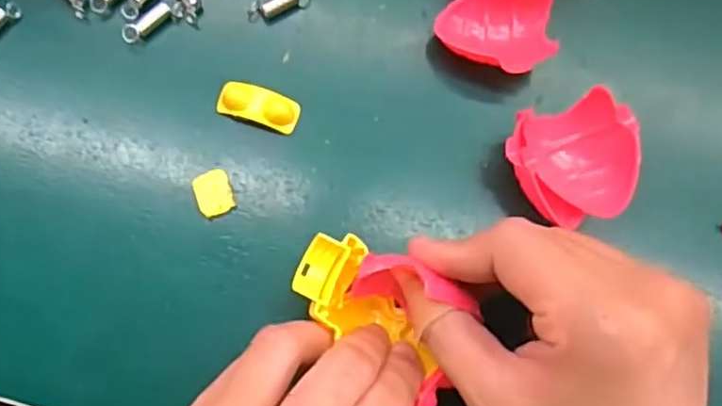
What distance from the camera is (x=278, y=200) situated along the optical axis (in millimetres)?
267

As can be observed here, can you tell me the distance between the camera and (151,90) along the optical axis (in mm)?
272

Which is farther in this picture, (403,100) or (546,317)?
(403,100)

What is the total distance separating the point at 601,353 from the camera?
0.180 m

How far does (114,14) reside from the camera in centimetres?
27.7

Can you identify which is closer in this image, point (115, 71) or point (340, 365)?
point (340, 365)

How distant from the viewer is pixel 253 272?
26.0 cm

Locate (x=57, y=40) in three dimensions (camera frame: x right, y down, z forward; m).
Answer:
(-0.130, -0.069, 0.274)

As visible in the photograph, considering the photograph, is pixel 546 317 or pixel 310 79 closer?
pixel 546 317

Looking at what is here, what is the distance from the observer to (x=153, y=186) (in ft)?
0.860

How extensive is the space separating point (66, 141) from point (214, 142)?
0.061 metres

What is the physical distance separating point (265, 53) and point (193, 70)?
0.101 ft

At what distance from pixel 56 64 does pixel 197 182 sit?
0.268 ft

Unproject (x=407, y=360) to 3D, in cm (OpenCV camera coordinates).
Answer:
(1.5, 5.5, 23.7)

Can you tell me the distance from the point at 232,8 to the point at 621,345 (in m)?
0.200

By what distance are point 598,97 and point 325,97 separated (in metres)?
0.103

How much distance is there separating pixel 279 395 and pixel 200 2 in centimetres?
17.0

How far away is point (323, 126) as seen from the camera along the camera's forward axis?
274 millimetres

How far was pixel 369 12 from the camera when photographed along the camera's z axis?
28.8 centimetres

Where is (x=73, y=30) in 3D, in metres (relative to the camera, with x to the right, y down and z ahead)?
(-0.123, -0.074, 0.275)

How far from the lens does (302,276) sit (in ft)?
0.784
